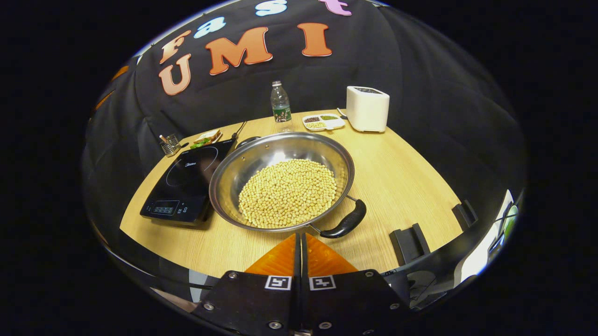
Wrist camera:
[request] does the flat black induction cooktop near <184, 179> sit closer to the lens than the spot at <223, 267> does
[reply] no
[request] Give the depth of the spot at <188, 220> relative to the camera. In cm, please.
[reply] about 19.4 cm
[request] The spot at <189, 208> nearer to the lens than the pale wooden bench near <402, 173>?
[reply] yes
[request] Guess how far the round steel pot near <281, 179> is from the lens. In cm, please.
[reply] about 29.6 cm
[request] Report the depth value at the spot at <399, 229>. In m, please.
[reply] about 0.170 m
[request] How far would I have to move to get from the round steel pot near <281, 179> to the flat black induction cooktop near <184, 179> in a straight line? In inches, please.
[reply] about 9.7 in
